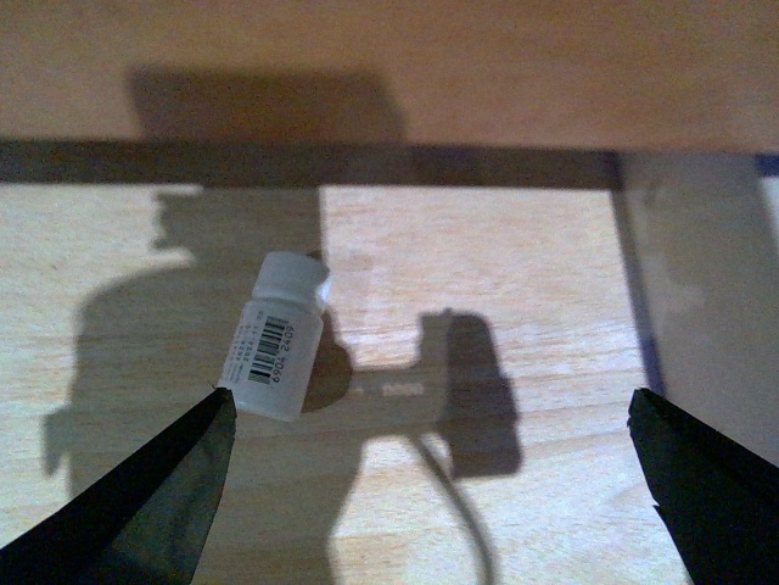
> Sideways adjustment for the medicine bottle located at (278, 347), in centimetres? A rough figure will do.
Probably 4 centimetres to the left.
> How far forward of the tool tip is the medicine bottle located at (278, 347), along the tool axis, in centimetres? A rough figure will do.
Close to 5 centimetres.
